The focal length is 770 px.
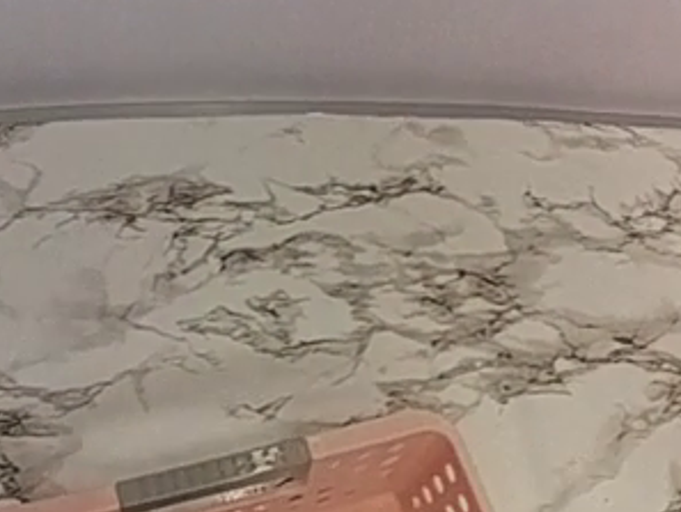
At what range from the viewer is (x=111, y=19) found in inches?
18.50

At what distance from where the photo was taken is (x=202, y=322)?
1.403ft

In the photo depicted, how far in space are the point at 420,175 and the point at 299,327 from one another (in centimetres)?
14.7

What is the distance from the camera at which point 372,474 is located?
349 millimetres

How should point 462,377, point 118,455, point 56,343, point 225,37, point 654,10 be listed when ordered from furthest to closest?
point 654,10 → point 225,37 → point 462,377 → point 56,343 → point 118,455

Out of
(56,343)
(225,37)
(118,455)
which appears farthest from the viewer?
(225,37)

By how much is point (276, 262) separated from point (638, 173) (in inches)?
11.68

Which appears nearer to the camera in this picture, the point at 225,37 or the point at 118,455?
the point at 118,455

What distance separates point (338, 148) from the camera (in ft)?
1.709

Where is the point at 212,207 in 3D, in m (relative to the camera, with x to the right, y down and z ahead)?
(-0.079, -0.030, 0.474)

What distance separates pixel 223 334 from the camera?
0.426 metres

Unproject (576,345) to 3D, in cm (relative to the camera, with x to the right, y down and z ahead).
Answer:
(14.7, 5.5, 46.4)

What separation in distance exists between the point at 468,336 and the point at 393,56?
0.214 meters

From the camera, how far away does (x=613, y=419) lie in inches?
17.30

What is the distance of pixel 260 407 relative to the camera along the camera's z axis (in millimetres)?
405

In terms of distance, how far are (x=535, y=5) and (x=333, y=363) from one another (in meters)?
0.292

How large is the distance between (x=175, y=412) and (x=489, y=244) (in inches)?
8.99

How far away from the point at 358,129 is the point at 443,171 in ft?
0.215

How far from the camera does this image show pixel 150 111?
1.672 feet

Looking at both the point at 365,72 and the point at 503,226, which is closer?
the point at 503,226

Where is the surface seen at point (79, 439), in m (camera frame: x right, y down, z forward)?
(-0.135, 0.093, 0.376)

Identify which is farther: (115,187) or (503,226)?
(503,226)

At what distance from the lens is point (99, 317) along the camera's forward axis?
16.45 inches
